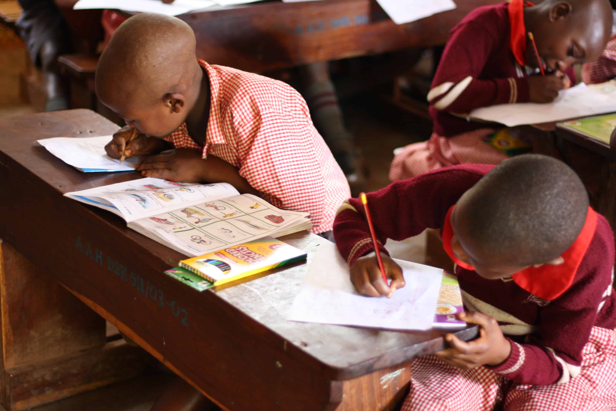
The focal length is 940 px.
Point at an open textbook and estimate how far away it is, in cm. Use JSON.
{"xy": [192, 212], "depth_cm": 155.4}
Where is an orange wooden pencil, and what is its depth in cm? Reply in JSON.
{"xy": [374, 236], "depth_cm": 136.3}
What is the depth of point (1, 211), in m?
1.867
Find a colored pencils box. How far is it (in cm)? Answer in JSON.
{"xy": [239, 260], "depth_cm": 139.4}
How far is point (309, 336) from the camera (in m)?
1.235
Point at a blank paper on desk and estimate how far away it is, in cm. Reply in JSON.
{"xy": [359, 308], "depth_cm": 129.2}
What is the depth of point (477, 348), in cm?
126.2
